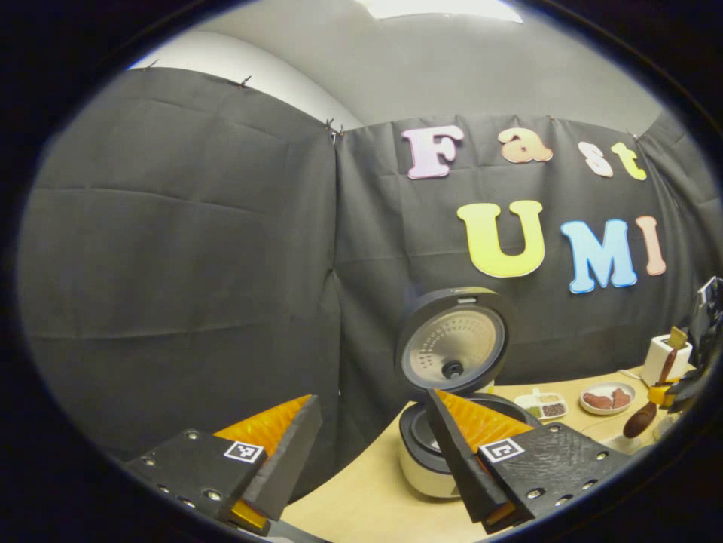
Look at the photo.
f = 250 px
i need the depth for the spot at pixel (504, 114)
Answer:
85.9 cm.
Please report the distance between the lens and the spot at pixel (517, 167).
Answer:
80.7 cm.
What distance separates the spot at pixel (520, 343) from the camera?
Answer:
74.0 cm.
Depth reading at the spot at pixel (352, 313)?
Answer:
100.6 cm.
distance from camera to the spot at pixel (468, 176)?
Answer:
89.9 cm.
